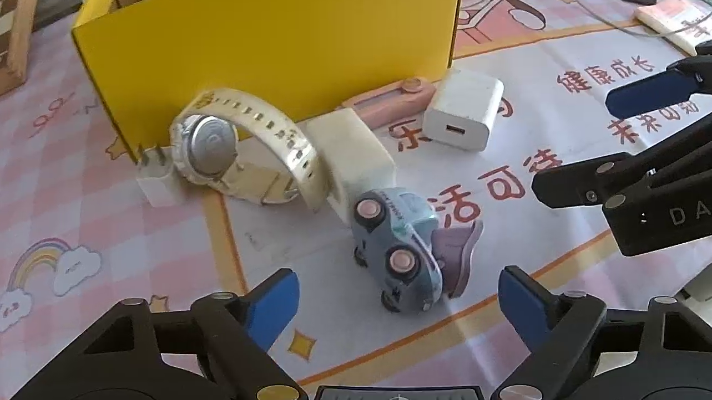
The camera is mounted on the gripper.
For a viewer looking at a mirror reflection of this photo, which item sits on the right-hand side, the white block at (355,147) or the white charger? The white block.
Which way should I slide the crop box to centre the white charger, left or right? Right.
